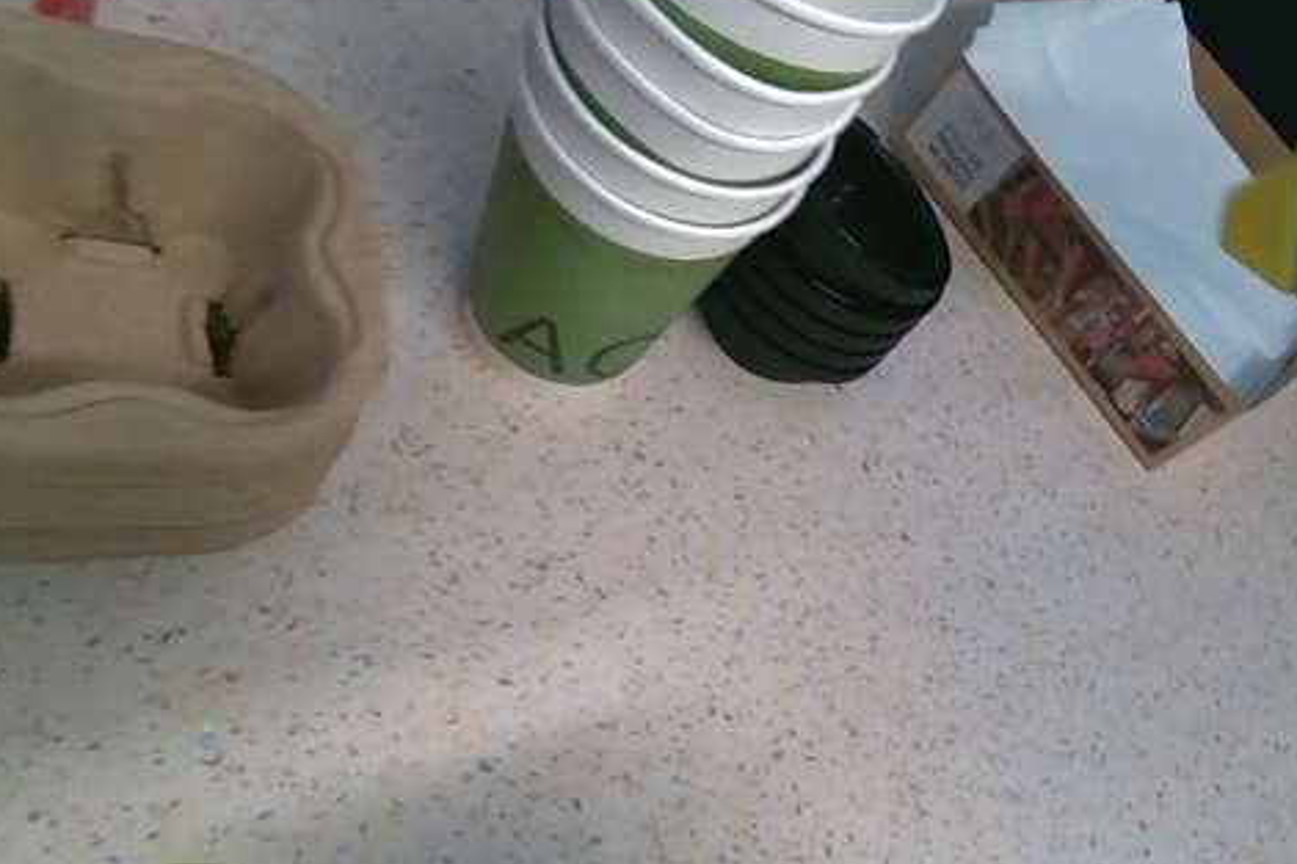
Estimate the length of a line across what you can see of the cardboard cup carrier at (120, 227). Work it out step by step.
True size ≈ 11.5 cm
Opposite edges: (120, 34), (120, 556)
Apparent size = 556 - 34 = 522 px
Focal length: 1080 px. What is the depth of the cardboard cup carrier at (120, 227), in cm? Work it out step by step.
Distance from the camera = focal length × true size / apparent size = 1080 × 11.5 / 522 = 23.8 cm
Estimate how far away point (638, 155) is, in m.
0.260
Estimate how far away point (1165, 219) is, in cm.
55.9
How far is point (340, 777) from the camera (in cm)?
28.9
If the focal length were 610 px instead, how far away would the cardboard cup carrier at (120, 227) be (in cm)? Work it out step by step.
Distance from the camera = focal length × true size / apparent size = 610 × 11.5 / 522 = 13.4 cm
